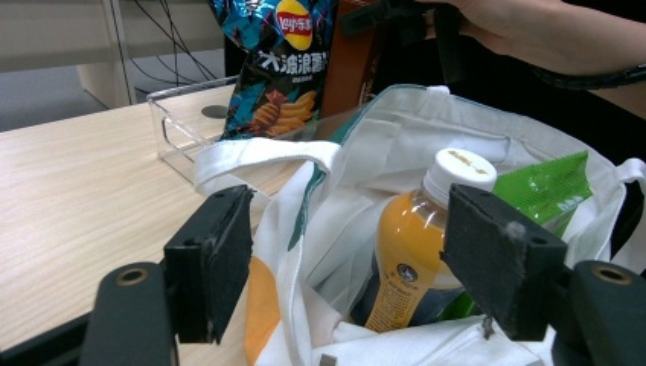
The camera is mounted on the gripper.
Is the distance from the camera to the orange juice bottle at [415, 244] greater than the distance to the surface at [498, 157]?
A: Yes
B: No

B: No

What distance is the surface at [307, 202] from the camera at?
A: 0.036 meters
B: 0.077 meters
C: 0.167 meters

C: 0.167 meters

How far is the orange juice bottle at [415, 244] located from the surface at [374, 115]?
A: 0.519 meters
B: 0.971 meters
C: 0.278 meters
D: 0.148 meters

D: 0.148 meters

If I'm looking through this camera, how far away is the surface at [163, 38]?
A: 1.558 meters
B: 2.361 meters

A: 1.558 meters

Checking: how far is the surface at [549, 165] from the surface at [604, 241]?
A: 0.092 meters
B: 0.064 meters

B: 0.064 meters

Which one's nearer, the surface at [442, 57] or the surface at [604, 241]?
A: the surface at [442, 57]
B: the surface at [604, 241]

B: the surface at [604, 241]

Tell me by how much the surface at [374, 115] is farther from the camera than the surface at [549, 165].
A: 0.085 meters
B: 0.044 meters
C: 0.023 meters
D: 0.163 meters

A: 0.085 meters

